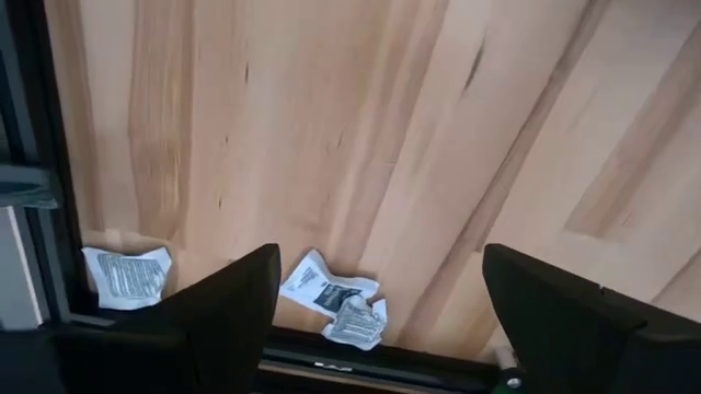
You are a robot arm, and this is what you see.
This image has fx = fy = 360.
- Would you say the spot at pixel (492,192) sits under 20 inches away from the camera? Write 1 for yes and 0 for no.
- 1
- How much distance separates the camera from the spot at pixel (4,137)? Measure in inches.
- 6.8 inches.
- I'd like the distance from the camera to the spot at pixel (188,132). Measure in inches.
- 7.4 inches.
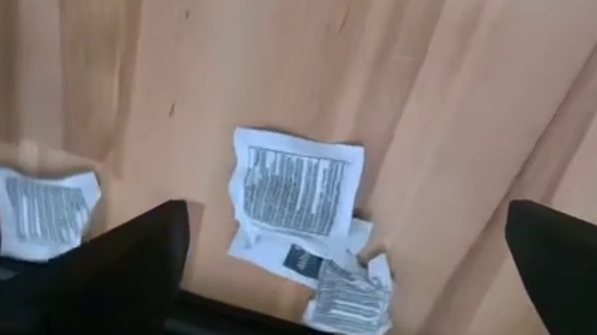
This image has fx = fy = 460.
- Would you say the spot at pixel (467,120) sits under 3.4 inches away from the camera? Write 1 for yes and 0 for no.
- 0
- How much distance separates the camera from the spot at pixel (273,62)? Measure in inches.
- 7.1 inches.
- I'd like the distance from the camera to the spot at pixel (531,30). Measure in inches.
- 6.4 inches.
